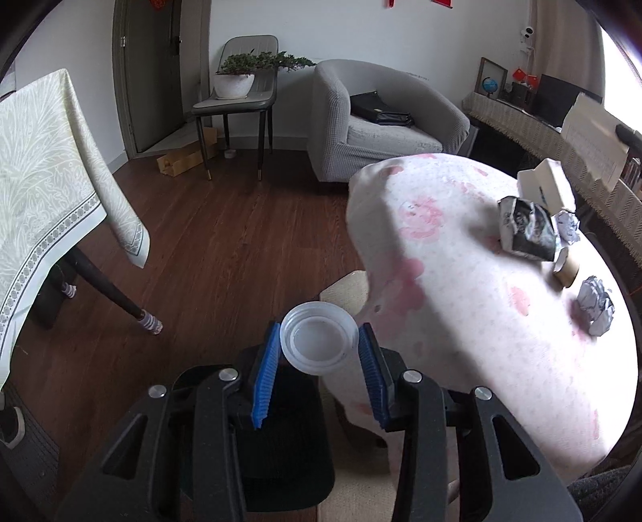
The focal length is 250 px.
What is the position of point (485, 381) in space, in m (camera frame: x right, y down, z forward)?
(0.091, 0.063, 0.101)

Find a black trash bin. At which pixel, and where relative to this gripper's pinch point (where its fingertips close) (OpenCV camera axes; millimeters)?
[280, 449], offset (-81, 355, 283)

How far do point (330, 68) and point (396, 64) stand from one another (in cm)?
55.9

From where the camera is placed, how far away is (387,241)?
0.18 m

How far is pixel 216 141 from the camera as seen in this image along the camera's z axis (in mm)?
1394

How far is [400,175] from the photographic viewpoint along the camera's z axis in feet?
0.82

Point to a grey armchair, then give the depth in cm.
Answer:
[381, 120], 99.3 cm

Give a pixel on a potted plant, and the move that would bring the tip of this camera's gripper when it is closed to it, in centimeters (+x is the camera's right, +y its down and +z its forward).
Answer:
(237, 88), offset (-41.6, -94.0, 83.6)

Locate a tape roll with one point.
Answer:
(566, 266)

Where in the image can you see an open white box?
(545, 180)

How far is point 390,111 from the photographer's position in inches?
40.53

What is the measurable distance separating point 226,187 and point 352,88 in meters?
0.89

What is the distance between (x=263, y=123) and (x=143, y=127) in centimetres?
147.7

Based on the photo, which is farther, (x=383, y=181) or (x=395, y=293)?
(x=383, y=181)

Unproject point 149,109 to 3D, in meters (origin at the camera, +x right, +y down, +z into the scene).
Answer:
(-1.540, -1.420, 1.489)

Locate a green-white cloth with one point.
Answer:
(48,192)

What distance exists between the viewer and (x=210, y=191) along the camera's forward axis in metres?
1.15

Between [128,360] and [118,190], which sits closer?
[118,190]

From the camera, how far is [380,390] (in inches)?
2.90

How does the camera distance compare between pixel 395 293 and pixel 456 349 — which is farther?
pixel 395 293

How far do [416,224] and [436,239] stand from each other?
22 millimetres

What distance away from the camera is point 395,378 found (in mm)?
79

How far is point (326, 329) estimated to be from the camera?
13.2 cm
